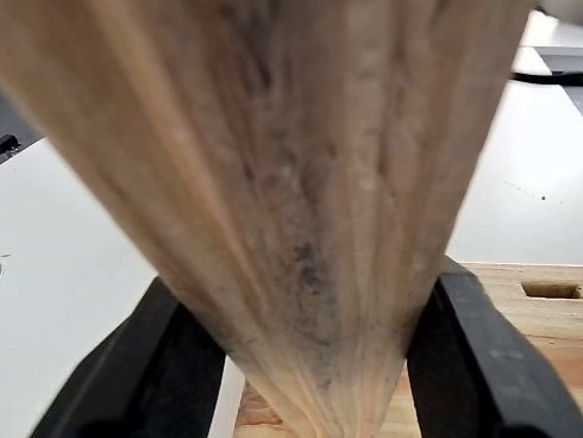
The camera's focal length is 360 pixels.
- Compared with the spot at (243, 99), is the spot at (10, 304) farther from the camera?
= yes
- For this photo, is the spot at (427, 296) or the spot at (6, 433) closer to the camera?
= spot at (427, 296)
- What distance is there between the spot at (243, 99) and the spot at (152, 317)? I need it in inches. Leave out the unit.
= 1.6
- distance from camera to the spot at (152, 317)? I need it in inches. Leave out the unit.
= 2.5
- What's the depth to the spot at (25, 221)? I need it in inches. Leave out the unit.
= 13.2
